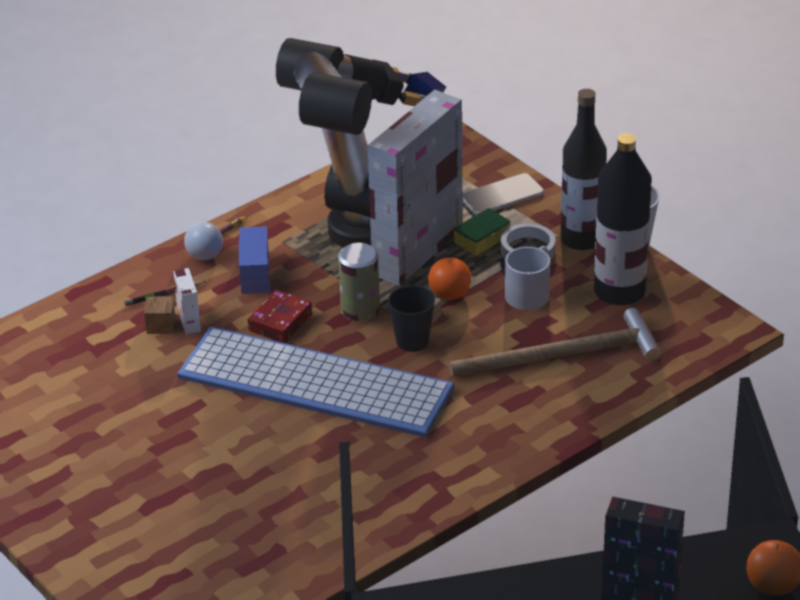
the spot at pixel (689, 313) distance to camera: 3.89 m
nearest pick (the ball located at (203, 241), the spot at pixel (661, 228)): the ball located at (203, 241)
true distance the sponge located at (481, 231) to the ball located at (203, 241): 0.48 m
